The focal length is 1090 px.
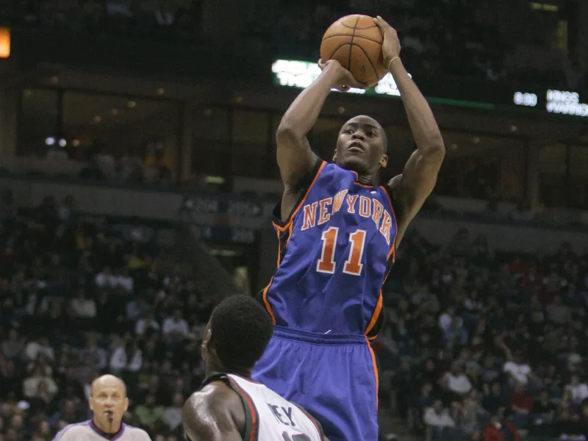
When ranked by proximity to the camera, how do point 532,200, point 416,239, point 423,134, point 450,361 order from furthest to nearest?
point 532,200
point 416,239
point 450,361
point 423,134

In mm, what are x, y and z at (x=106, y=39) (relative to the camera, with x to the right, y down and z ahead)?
(-3421, -3314, 19969)

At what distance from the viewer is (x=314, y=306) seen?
14.7 feet

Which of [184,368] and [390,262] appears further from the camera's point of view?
[184,368]

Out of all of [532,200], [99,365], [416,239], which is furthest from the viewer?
[532,200]

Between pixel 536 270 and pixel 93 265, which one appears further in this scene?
pixel 536 270

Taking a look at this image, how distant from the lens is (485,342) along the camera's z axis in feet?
61.7

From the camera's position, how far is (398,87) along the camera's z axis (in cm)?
465

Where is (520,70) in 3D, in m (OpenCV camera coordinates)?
(4.84, -3.20, 23.38)

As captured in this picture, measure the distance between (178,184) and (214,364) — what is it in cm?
1917

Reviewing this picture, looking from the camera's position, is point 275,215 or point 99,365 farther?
point 99,365

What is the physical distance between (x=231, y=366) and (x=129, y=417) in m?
9.75

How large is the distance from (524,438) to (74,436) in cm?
1039

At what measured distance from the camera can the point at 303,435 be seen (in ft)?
11.4

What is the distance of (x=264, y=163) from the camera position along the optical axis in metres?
24.9

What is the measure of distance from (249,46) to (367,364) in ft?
55.8

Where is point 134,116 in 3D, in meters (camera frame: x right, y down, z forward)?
(-3.55, -2.31, 24.22)

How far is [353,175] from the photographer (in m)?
4.71

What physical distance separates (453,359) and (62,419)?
23.1 ft

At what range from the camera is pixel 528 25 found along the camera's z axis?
1057 inches

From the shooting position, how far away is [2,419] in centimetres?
1287

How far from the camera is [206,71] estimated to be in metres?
20.8

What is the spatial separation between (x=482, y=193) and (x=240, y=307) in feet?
76.8
